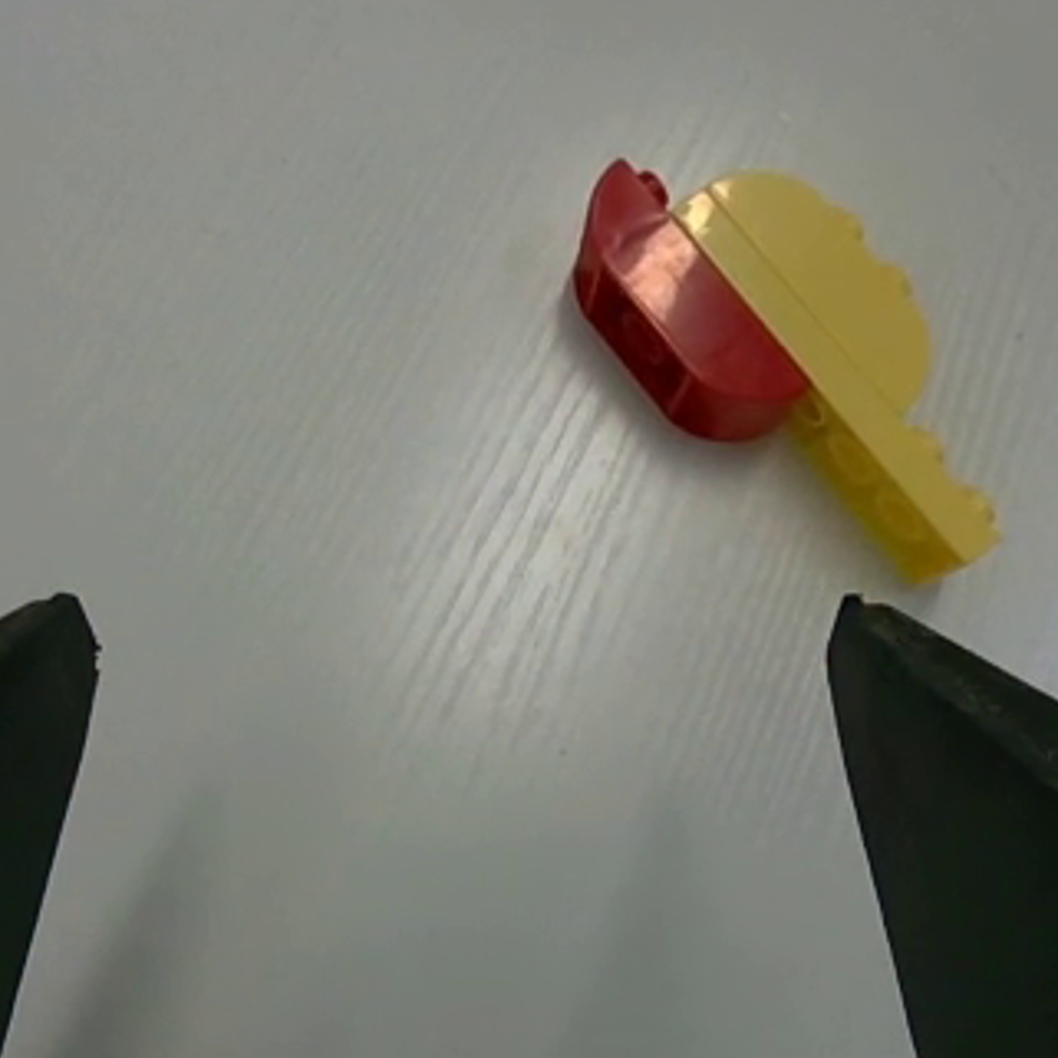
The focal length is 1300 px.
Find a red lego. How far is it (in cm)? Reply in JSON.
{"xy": [674, 314], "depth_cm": 26.3}
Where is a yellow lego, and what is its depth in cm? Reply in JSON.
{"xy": [848, 364], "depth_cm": 26.2}
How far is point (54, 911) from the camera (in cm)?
26.0
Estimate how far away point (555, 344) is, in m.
0.294
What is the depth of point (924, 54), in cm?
31.7
